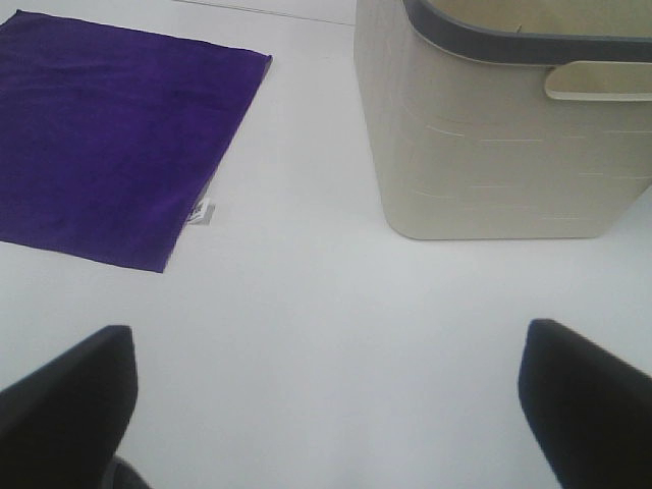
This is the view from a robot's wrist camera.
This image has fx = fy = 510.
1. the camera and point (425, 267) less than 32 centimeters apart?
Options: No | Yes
No
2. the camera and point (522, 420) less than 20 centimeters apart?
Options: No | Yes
No
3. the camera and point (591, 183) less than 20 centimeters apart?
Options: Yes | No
No
